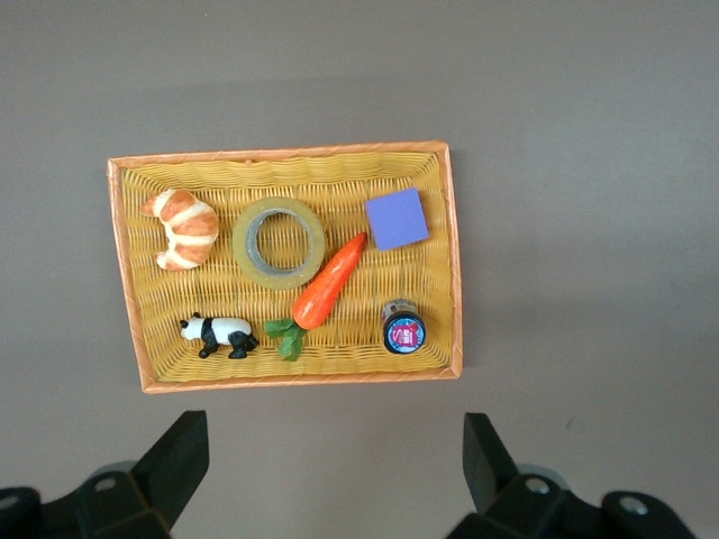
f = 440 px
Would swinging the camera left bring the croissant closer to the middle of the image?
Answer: yes
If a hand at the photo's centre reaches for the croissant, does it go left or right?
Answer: left
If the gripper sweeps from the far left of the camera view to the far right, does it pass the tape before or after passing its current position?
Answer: before
